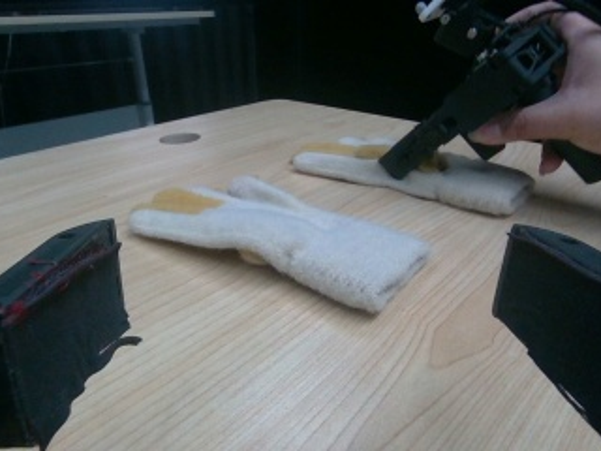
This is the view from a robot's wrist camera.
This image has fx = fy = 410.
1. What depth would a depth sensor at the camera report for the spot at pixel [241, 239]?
0.221 meters.
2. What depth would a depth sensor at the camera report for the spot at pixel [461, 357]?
0.180 meters.
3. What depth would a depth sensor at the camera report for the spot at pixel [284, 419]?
0.150 meters.
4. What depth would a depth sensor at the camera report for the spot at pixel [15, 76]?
1.477 meters.
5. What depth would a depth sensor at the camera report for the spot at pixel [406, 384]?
0.167 meters.
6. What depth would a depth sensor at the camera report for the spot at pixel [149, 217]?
0.261 meters.
